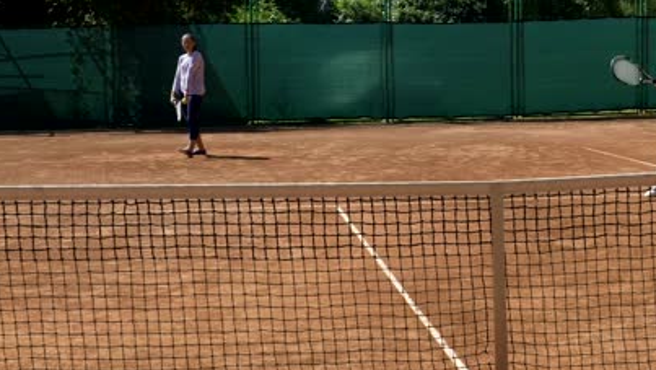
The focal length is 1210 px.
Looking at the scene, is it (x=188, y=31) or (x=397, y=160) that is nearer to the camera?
(x=397, y=160)

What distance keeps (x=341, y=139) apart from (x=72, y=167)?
564 cm

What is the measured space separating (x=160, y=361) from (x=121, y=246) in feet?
12.0

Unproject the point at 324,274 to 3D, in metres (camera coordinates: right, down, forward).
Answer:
(-0.02, 0.62, 8.40)

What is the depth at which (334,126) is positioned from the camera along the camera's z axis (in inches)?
954

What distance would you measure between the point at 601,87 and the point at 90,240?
16.8 metres

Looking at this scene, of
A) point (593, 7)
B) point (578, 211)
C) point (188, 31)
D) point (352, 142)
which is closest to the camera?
point (578, 211)

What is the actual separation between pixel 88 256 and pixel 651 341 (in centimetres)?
430

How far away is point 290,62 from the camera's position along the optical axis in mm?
24376

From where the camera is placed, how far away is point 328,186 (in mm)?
5299

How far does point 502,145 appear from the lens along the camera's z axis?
1880 centimetres

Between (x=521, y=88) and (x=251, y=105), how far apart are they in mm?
5600

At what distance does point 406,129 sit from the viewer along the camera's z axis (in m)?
23.0

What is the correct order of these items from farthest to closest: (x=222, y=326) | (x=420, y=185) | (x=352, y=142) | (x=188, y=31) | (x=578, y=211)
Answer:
(x=188, y=31), (x=352, y=142), (x=578, y=211), (x=222, y=326), (x=420, y=185)

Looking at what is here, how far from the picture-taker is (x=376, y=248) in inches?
367

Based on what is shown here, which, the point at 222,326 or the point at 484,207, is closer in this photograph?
the point at 222,326

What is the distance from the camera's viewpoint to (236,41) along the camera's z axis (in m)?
24.3

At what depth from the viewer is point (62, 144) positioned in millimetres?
20821

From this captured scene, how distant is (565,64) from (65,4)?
10.8 meters

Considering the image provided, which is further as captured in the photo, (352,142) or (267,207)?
(352,142)

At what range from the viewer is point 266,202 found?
1238cm

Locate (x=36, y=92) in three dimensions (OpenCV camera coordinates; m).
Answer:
(-5.73, -1.84, 24.16)

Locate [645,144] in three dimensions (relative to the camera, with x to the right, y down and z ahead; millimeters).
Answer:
(4927, -626, 18453)
